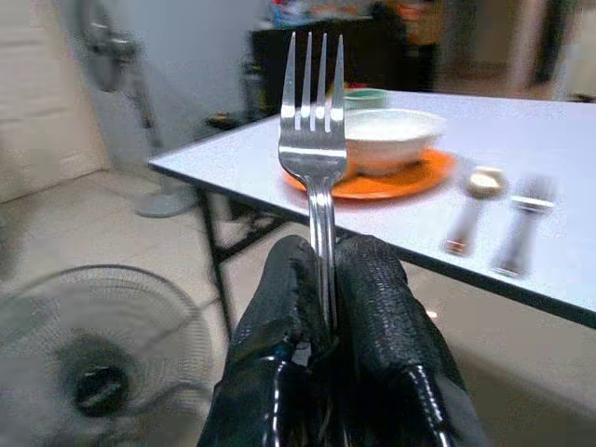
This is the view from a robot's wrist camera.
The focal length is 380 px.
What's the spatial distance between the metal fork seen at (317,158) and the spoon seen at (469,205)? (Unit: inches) Close to 13.5 in.
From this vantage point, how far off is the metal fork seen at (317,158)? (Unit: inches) I'd estimate 4.9 in.
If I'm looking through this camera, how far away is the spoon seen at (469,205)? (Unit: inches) The depth is 16.3 in.
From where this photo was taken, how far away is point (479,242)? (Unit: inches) Maybe 13.9 in.
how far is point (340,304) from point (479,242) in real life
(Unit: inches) 12.4 in or so.
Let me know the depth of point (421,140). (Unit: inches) Its depth is about 17.4 in.
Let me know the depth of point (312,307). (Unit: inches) It's roughly 2.6 in from the lens.
